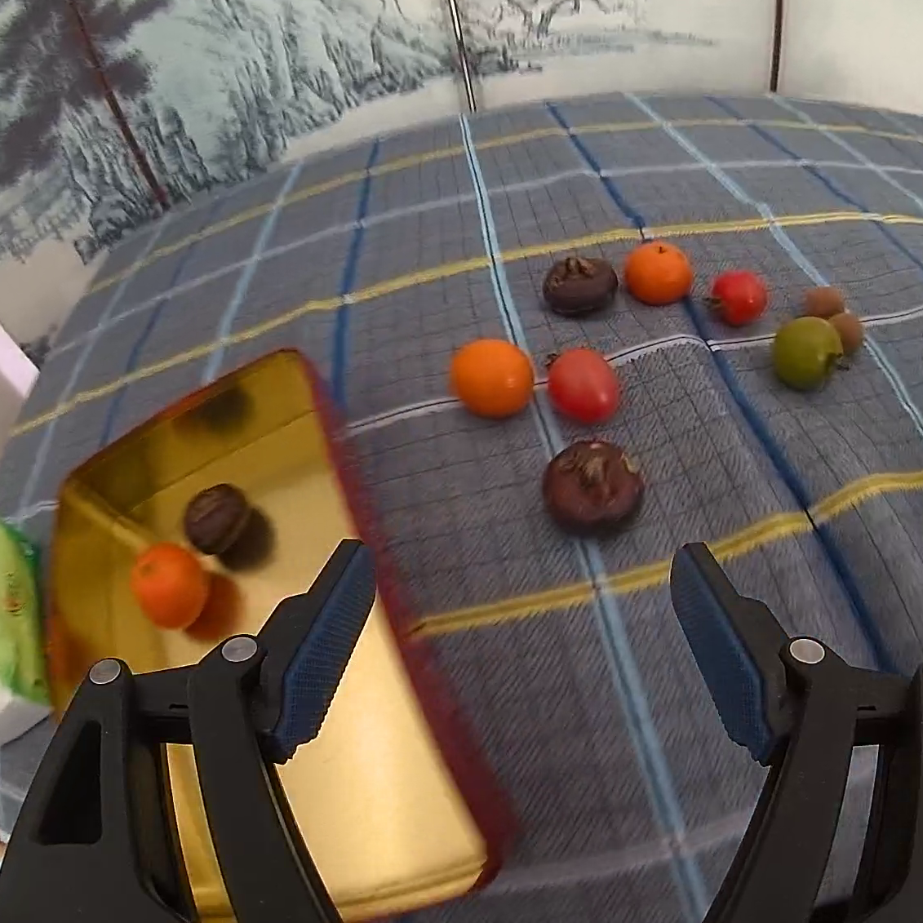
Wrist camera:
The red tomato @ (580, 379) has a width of 31 mm.
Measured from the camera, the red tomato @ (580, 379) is 219 mm away.
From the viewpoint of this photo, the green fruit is 211 mm away.
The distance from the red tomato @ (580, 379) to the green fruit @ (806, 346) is 112 mm.
